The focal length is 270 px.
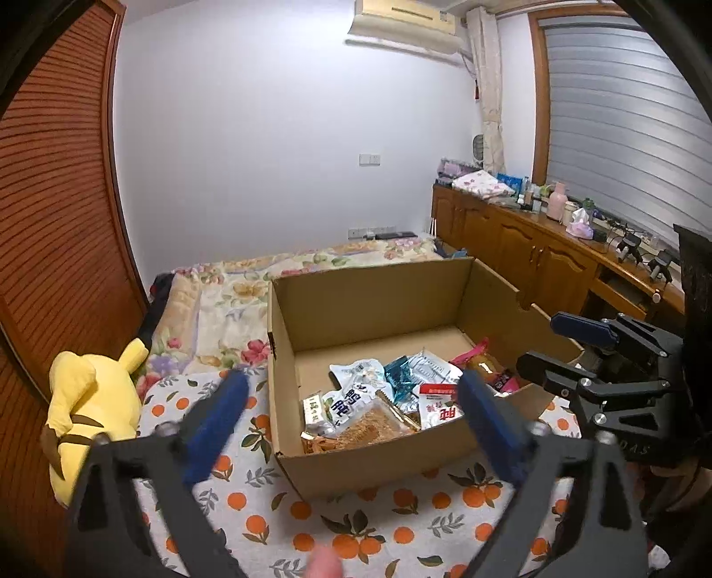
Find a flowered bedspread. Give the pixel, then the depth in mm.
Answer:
(231, 307), 975 mm

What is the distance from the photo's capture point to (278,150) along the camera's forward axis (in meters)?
1.669

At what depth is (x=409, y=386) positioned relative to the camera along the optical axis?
314mm

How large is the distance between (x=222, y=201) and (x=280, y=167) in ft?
1.584

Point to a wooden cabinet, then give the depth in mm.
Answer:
(531, 248), 1312 mm

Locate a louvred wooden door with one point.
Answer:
(53, 199)

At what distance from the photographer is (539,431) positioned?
0.064 meters

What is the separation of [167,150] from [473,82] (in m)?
2.539

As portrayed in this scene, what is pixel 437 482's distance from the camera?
22.5cm

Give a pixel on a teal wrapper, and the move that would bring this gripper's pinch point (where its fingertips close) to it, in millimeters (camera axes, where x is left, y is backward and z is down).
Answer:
(398, 372), offset (-58, -208, 64)

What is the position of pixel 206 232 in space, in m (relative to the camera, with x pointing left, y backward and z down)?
(1.092, -1.788, -0.465)

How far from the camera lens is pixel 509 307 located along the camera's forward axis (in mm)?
327

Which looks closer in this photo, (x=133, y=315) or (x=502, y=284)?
(x=502, y=284)

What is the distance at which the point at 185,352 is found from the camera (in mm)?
673

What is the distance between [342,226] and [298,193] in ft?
1.477

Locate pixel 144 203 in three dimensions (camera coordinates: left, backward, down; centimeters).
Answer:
(153.0, -148.8, -67.4)

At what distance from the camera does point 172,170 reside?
1.468 metres

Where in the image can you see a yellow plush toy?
[85, 401]

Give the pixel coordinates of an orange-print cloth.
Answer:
(267,510)

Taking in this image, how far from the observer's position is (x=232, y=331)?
851 mm

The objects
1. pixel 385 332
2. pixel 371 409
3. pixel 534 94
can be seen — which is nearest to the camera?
pixel 371 409

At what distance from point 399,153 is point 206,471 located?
7.373 ft

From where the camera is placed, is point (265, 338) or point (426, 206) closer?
point (265, 338)
